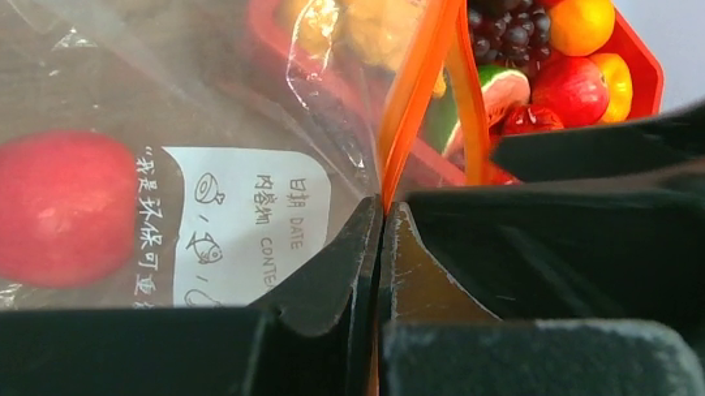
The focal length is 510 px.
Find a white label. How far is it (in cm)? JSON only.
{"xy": [224, 245], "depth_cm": 27.7}
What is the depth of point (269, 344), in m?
0.035
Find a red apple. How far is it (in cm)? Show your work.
Position in the image: (61, 186)
Edges: (63, 130), (63, 287)
Size in the image = 287 - 130 = 157 px
Physical size ≈ 7.9 cm
Depth = focal length * physical size / size in the image = 510 * 7.9 / 157 = 25.7 cm
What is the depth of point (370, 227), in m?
0.119
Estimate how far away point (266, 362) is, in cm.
3.5
